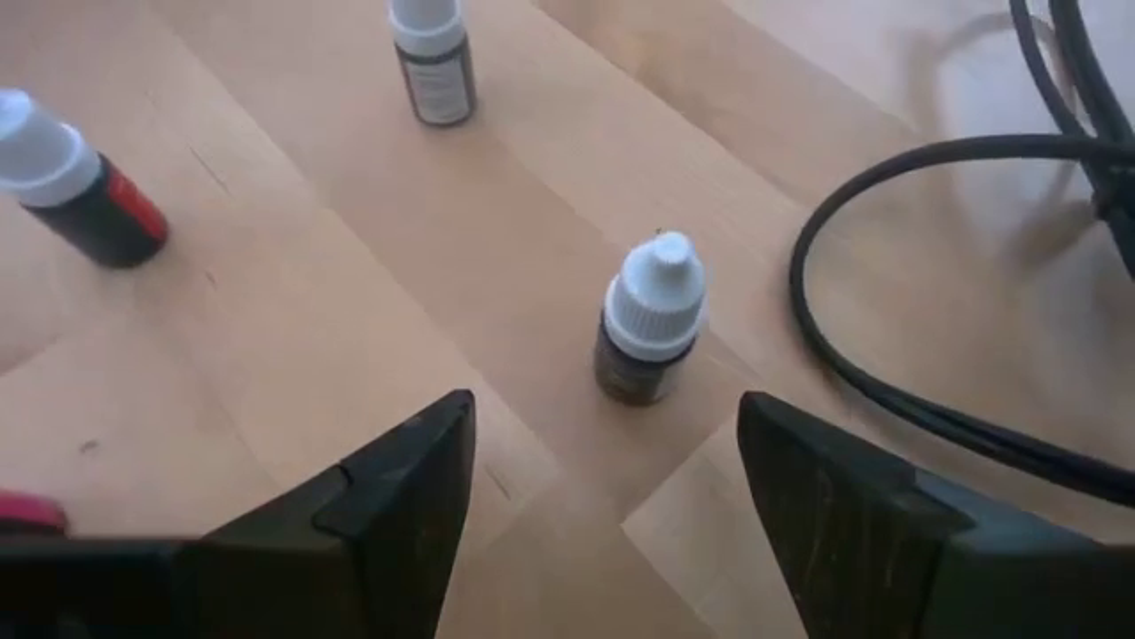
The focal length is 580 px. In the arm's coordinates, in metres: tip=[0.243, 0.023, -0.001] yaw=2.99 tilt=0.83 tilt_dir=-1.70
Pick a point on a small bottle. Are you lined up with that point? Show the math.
Small bottle: pixel (657, 291)
Going straight down, the gripper lands at: (618, 440)
Gap right in the image ≈ 0.004 m
Gap up in the image ≈ 0.013 m
Image right, in the arm's axes = (cos(yaw), sin(yaw)) = (cos(2.99), sin(2.99)) = (-0.989, 0.151)
Image up, in the arm's axes = (-sin(yaw), cos(yaw)) = (-0.151, -0.989)
Move = gap right × image right + gap up × image up = 0.004 × (-0.989, 0.151) + 0.013 × (-0.151, -0.989) = (-0.006, -0.012) m
Goal = tip + move = (0.243, 0.023) + (-0.006, -0.012) = (0.237, 0.011) m
Length of the move = √((-0.006)² + (-0.012)²) = 0.013 m
Lined up (within 0.02 m)? 0.013 < 0.02, so yes
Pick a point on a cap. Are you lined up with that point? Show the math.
Cap: pixel (438, 32)
Going straight down, the gripper lands at: (618, 440)
Gap right in the image ≈ -0.041 m
Gap up in the image ≈ 0.092 m
Image right, in the arm's axes = (cos(yaw), sin(yaw)) = (cos(2.99), sin(2.99)) = (-0.989, 0.151)
Image up, in the arm's axes = (-sin(yaw), cos(yaw)) = (-0.151, -0.989)
Move = gap right × image right + gap up × image up = -0.041 × (-0.989, 0.151) + 0.092 × (-0.151, -0.989) = (0.027, -0.097) m
Goal = tip + move = (0.243, 0.023) + (0.027, -0.097) = (0.270, -0.074) m
Length of the move = √(0.027² + (-0.097)²) = 0.101 m
Lined up (within 0.02 m)? 0.101 ≥ 0.02, so no
